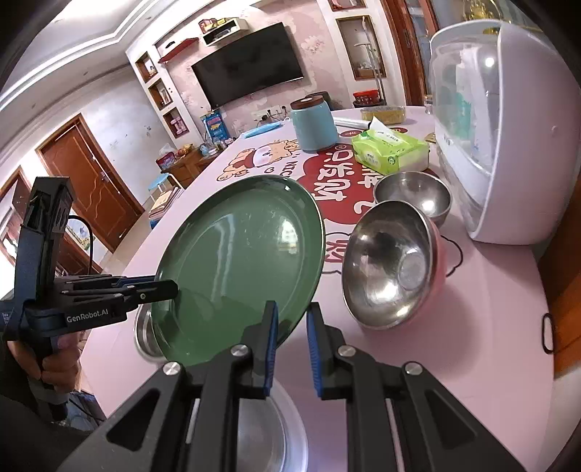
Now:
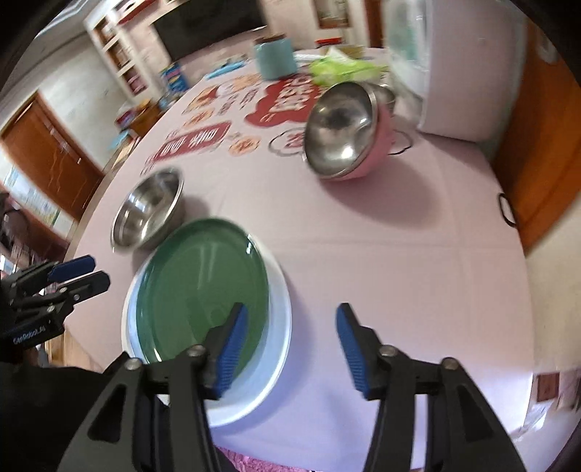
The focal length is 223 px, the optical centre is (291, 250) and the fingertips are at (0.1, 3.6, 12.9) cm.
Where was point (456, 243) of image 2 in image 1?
[487, 390]
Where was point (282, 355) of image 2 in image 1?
out of view
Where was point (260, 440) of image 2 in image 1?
out of view
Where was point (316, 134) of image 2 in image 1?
[357, 265]
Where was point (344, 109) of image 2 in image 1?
[391, 234]
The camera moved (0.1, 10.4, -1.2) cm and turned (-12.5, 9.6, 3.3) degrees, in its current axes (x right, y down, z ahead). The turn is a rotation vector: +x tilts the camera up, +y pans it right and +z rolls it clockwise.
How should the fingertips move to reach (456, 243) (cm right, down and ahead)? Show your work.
Match in image 1: (487, 390)
Lens distortion: too large to triangulate
Estimated depth: about 19.0 cm
Right of the camera: about 17.6 cm
Down from the camera: about -0.7 cm
Offset = (right, down, depth) - fingertips = (17.6, -0.7, 19.0) - (0.1, 3.6, 12.9) = (17.5, -4.3, 6.1) cm
Would closing now pinch that exact spot? no
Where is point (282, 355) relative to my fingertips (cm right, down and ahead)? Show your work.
Match in image 1: out of view, so can't triangulate
Estimated depth: about 17.0 cm
Right of the camera: about -0.8 cm
Down from the camera: about 8.7 cm
Offset = (right, down, depth) - fingertips = (-0.8, 8.7, 17.0) - (0.1, 3.6, 12.9) = (-0.9, 5.1, 4.1) cm
Would closing now pinch that exact spot? no
